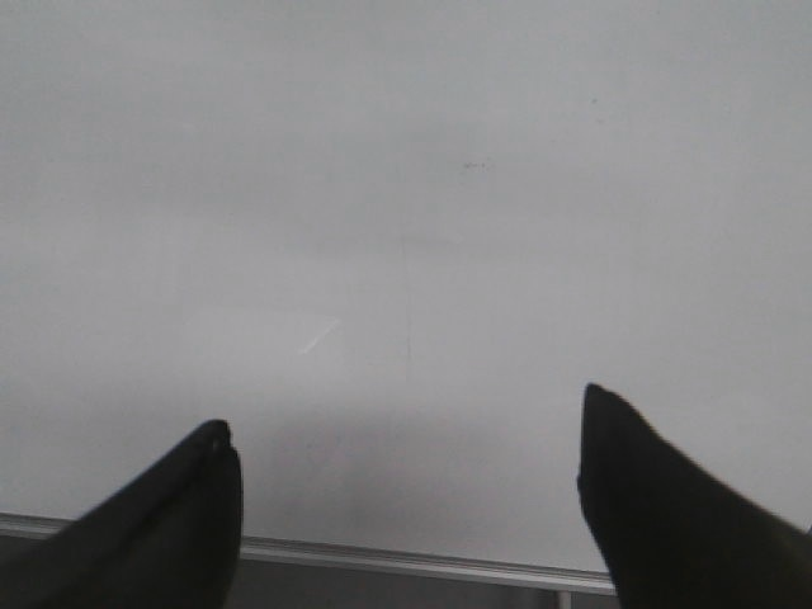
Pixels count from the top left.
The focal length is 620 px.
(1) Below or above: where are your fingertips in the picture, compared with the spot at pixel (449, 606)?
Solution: In the picture, the fingertips are above the spot at pixel (449, 606).
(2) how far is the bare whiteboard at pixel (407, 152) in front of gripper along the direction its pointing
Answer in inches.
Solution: Looks like 6.8 in.
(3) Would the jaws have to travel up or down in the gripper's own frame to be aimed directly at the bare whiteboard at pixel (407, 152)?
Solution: It's up.
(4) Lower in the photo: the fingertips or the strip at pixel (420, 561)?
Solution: The strip at pixel (420, 561) is lower in the photo.
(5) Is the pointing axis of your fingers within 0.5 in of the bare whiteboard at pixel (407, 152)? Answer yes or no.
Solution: No
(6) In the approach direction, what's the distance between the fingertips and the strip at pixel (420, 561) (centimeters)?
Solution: Approximately 20.6 cm.
